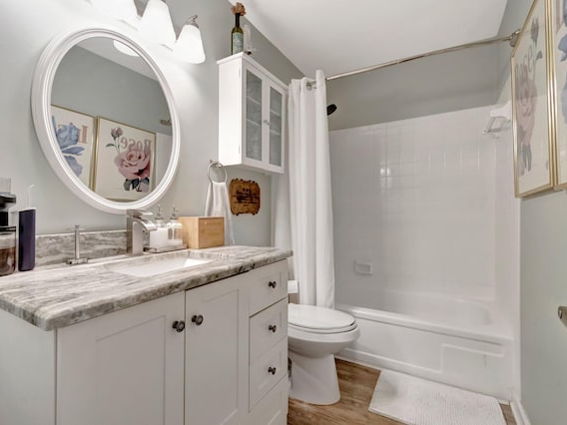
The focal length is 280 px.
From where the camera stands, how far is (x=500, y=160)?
7.41 ft

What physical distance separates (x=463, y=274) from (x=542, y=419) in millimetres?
1367

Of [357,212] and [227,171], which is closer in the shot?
[227,171]

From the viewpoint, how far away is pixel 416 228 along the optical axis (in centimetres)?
272

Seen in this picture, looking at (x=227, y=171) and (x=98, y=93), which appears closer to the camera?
(x=98, y=93)

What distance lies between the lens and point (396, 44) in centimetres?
240

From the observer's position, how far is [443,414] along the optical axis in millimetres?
1581

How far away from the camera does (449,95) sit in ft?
8.67

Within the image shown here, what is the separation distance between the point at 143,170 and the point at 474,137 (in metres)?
2.60

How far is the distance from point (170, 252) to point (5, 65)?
34.4 inches

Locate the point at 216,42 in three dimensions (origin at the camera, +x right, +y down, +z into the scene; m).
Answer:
(-0.43, -1.08, 1.79)

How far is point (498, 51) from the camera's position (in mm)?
2399

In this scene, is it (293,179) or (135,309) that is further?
(293,179)

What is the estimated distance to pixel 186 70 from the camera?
1.56 metres

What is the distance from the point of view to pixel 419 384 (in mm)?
1850

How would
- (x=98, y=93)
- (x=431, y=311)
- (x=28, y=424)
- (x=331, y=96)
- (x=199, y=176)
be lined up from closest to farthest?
(x=28, y=424), (x=98, y=93), (x=199, y=176), (x=431, y=311), (x=331, y=96)

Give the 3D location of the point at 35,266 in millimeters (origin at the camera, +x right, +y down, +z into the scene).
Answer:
(-829, 182, 907)

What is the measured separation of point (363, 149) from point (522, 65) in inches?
58.6

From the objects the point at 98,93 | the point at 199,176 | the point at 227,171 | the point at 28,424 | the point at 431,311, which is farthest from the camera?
the point at 431,311

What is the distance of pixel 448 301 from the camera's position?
252 cm

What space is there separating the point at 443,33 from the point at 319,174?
1.50m

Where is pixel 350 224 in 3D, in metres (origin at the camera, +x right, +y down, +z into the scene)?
(0.70, 0.13, 3.00)

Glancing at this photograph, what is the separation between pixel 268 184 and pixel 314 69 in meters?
1.31
